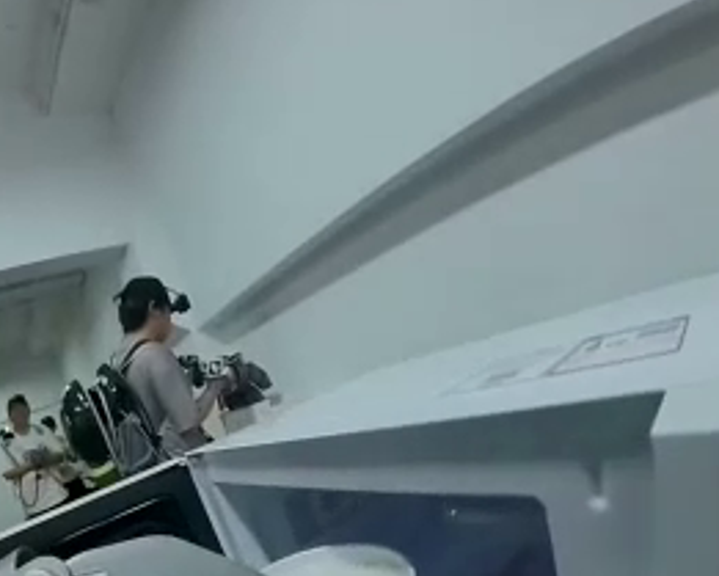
1. Need depth of the spot at <329, 97> from the camera. (Unit: m) Digits only.
1.45
2. Which is farther from the spot the photo was taken from, the spot at <42, 301> or the spot at <125, 530>?
spot at <42, 301>
3. How far away from the viewer does the spot at <320, 321> sit (m)? Digits only.
1.83
4. Estimate the camera's range to the spot at <499, 376>. (Unit: m) Digits only.
0.19
